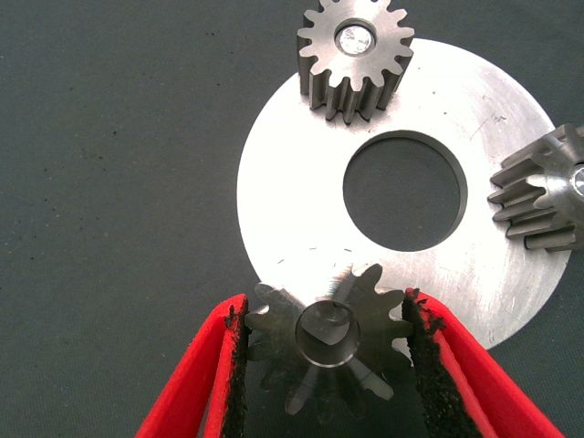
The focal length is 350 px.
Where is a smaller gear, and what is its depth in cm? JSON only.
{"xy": [540, 180], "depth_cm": 11.6}
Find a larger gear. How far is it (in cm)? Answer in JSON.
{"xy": [356, 54], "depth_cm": 12.6}
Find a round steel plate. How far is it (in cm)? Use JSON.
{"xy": [454, 102], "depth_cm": 15.0}
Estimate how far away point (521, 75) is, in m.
0.159
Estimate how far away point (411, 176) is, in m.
0.151
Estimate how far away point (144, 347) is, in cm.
14.1
